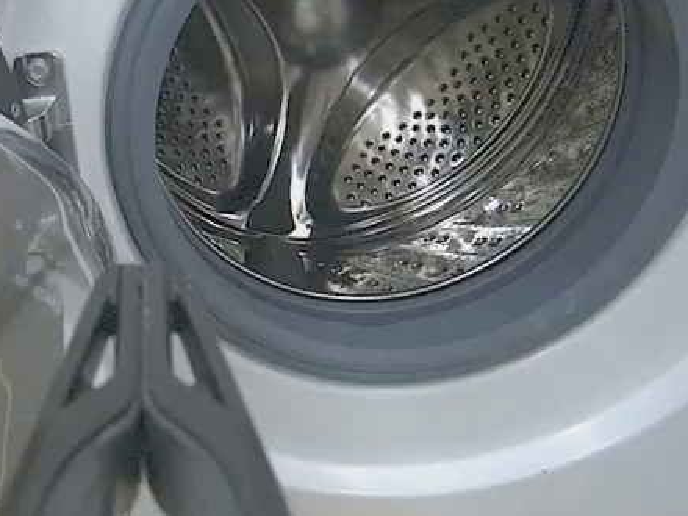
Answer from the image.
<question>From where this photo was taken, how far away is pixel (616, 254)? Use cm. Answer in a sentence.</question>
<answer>Judging by eye, pixel (616, 254) is 49.5 centimeters from the camera.</answer>
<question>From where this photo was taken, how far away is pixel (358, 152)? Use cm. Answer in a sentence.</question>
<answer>Judging by eye, pixel (358, 152) is 84.2 centimeters from the camera.</answer>
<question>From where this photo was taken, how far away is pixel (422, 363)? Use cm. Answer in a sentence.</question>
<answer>Judging by eye, pixel (422, 363) is 51.9 centimeters from the camera.</answer>
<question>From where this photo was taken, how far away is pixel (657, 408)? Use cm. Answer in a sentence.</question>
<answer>Judging by eye, pixel (657, 408) is 53.7 centimeters from the camera.</answer>
